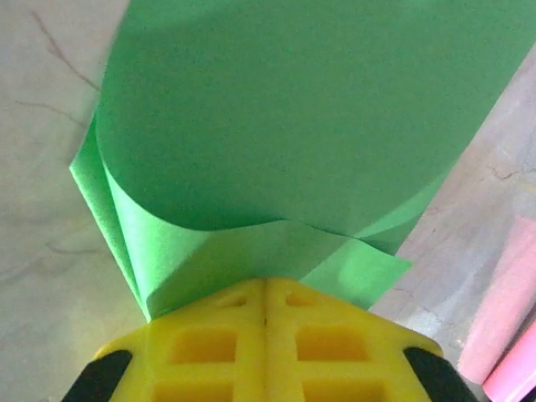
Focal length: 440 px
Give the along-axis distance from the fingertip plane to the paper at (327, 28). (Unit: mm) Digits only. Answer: 7
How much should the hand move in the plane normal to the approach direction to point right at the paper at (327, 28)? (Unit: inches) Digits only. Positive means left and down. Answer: (-0.4, -2.2)
